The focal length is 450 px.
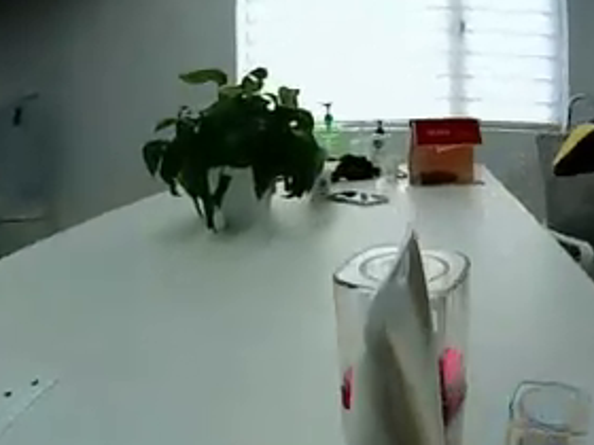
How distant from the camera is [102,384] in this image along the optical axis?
37.9 centimetres

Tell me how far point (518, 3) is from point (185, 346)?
240.2 centimetres

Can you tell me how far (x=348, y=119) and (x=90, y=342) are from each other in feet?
6.90

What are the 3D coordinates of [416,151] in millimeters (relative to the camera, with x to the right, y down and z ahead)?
(351, -217, 1296)

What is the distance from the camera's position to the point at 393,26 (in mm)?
2215

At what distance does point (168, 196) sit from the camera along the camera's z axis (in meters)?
1.46

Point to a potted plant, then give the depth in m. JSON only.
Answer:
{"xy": [232, 147], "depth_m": 0.814}

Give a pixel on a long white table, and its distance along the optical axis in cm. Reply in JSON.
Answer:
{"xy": [83, 380], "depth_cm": 38.8}

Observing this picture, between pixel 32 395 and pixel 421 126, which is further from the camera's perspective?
pixel 421 126

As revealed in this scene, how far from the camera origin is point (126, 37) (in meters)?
2.54

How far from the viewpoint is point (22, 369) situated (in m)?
0.41

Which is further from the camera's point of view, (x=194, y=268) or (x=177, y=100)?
(x=177, y=100)

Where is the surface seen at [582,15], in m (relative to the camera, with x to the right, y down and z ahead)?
(1.435, -1.170, 1.857)

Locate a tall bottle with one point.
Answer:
(435, 295)

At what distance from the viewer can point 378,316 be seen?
8.1 cm

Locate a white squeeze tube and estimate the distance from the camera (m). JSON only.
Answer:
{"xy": [397, 403], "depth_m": 0.080}

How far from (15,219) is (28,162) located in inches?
18.77

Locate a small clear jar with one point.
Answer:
(544, 439)

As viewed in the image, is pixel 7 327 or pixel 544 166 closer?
pixel 7 327

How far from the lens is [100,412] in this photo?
1.104 feet

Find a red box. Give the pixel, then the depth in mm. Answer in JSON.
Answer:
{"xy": [444, 147], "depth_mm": 1292}

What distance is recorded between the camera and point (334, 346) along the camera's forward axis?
41.9cm

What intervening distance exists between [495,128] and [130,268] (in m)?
2.01
